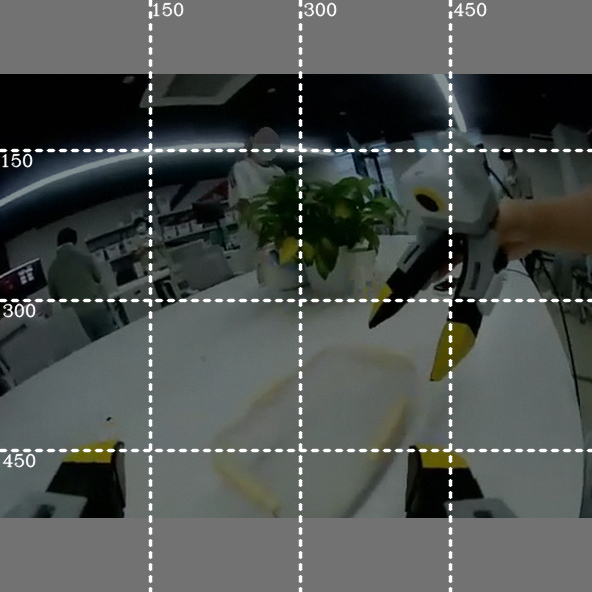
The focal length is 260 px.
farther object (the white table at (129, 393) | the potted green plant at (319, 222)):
The potted green plant.
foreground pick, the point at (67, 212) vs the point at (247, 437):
The point at (247, 437).
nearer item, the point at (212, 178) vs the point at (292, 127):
The point at (292, 127).
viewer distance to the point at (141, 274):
4.1 metres.
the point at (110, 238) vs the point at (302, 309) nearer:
The point at (302, 309).
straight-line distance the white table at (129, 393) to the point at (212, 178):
6.3 metres.
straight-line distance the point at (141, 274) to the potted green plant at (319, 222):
4.6 metres.
